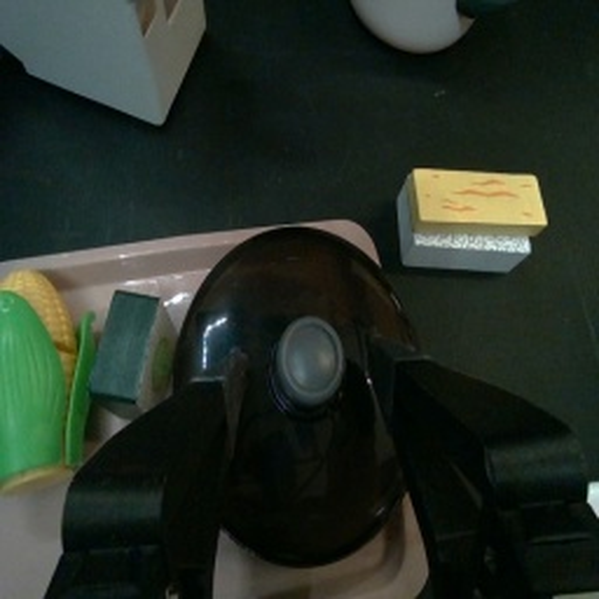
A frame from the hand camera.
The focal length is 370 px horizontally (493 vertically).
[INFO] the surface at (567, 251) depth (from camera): 25.4 cm.
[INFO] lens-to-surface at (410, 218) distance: 22.4 cm.
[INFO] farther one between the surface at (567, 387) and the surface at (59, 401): The surface at (567, 387).
